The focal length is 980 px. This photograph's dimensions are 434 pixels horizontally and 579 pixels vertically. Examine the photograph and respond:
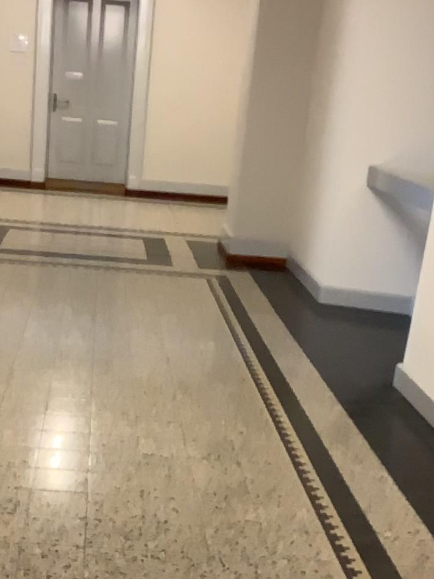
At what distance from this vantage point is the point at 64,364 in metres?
4.82

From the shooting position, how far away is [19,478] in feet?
11.3

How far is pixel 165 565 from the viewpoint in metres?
2.96

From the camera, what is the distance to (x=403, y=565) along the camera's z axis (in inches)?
123

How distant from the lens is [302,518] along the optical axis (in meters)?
3.39

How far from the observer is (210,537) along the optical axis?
3.18m
